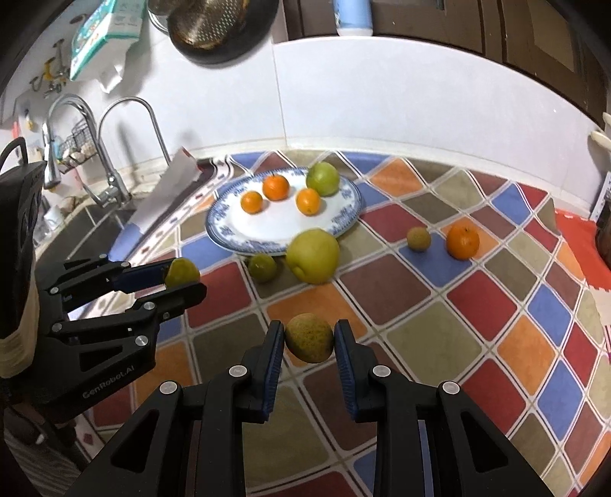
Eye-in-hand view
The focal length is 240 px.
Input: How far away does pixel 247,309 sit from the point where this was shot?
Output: It's 21.4 cm away.
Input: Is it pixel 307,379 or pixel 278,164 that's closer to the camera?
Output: It looks like pixel 307,379 is nearer.
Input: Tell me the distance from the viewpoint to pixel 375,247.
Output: I'd say 25.5 cm.
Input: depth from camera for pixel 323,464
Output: About 11.6 cm.
